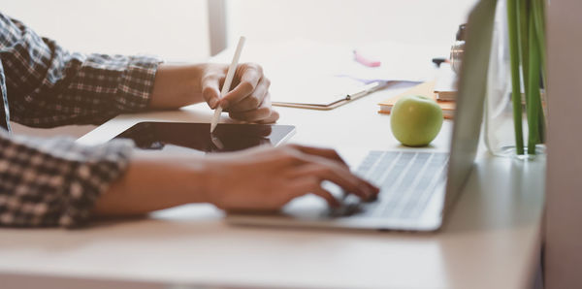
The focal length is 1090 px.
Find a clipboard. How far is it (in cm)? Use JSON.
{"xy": [339, 98], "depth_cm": 170.0}
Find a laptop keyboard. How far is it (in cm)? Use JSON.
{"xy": [401, 182], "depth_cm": 125.9}
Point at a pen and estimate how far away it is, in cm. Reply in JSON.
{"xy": [228, 81], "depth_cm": 158.0}
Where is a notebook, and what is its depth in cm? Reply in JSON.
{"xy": [420, 91], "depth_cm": 171.4}
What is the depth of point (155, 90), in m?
1.696
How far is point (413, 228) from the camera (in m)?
1.142
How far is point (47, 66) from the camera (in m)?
1.745
